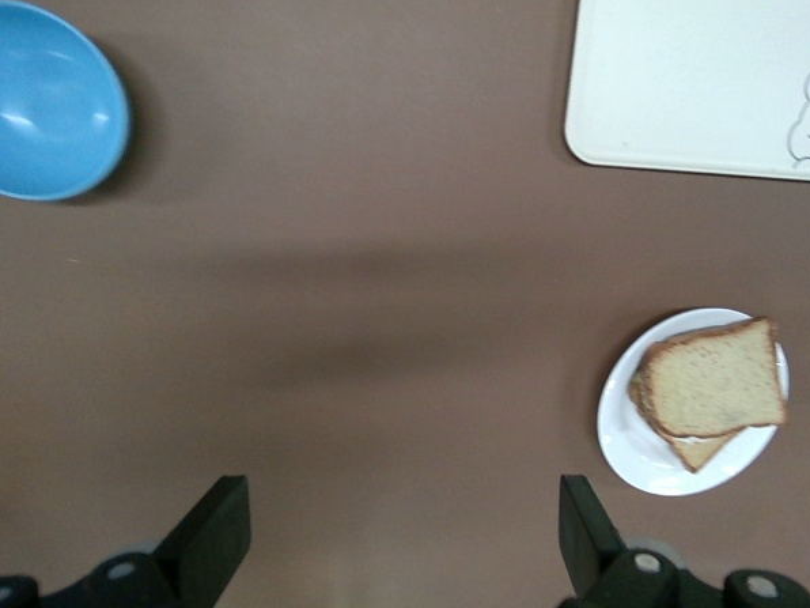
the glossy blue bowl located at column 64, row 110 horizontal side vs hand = left
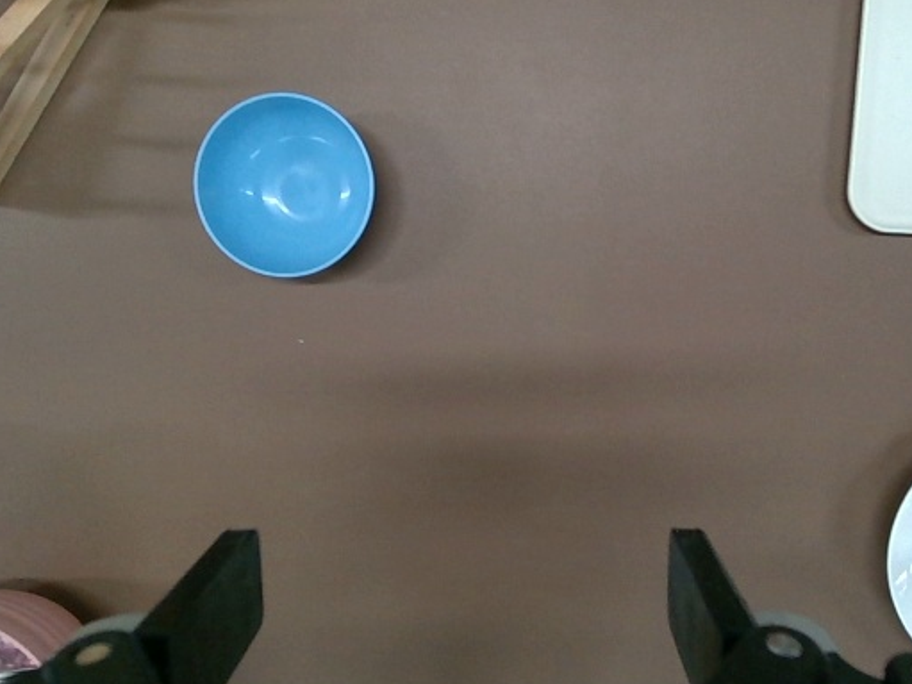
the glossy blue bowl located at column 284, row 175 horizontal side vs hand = left
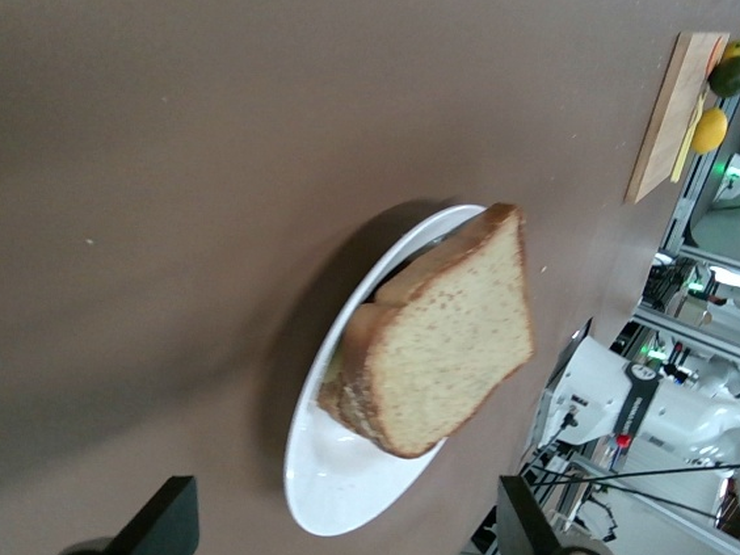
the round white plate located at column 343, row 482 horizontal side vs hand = left
